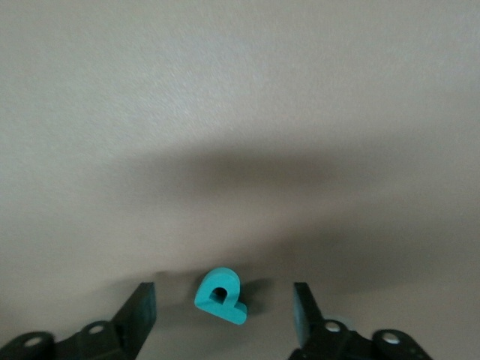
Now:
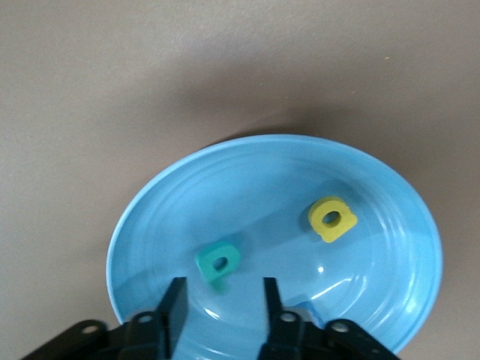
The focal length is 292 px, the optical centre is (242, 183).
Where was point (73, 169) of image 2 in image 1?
out of view
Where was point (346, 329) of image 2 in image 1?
on the gripper
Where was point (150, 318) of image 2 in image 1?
on the gripper
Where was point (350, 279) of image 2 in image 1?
out of view
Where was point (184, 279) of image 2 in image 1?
on the gripper
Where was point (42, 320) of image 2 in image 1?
out of view
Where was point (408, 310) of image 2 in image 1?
out of view
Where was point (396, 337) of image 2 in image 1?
out of view
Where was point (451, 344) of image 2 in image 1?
out of view
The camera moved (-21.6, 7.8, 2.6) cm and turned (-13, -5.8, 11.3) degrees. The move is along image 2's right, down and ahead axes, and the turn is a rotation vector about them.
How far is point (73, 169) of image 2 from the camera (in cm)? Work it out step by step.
Same point in image 1: out of view, so can't triangulate
Estimated depth ≈ 17.2 cm
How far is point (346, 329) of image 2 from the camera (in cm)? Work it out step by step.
Same point in image 1: it moves with the camera, so can't triangulate
Estimated depth ≈ 10.5 cm
